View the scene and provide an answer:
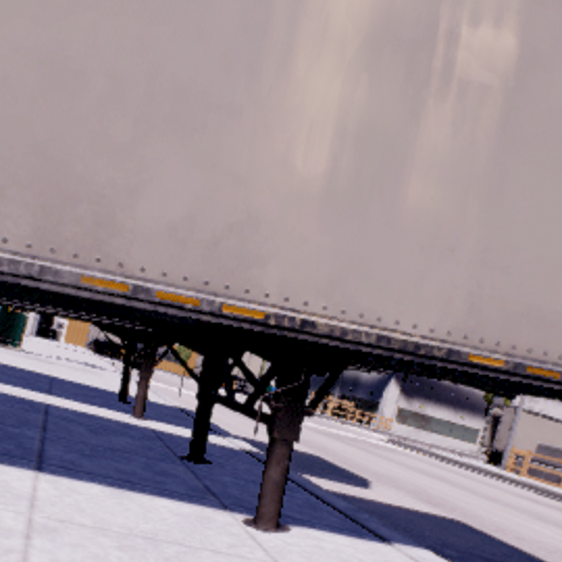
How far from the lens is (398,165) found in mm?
4190

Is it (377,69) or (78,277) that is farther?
(377,69)

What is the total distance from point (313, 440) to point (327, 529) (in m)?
15.1

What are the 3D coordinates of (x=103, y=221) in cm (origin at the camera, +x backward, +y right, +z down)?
(-360, -96, -29)

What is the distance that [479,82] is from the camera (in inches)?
173

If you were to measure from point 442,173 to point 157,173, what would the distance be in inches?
68.3

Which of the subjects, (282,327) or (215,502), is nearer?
(282,327)

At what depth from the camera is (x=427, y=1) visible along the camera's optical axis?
432cm

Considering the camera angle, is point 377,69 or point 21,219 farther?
point 377,69

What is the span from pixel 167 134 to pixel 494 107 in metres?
2.04

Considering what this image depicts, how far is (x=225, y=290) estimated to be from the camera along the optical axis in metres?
3.79

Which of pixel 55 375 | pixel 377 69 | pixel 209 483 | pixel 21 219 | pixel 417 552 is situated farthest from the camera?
pixel 55 375

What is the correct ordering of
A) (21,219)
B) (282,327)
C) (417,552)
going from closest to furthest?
(21,219), (282,327), (417,552)

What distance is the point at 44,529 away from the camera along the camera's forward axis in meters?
2.70

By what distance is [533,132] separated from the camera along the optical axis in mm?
4509

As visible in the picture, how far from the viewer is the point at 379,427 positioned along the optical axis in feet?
194

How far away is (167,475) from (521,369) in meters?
2.63

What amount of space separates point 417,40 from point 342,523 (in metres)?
3.32

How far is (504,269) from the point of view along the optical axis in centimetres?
439

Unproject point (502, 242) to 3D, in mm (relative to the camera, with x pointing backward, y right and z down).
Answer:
(-4391, 1369, -197)

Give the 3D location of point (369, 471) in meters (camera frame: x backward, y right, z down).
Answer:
(-13.73, 1.84, 4.07)

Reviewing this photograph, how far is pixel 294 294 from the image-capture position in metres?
3.92

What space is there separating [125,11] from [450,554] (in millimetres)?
5541
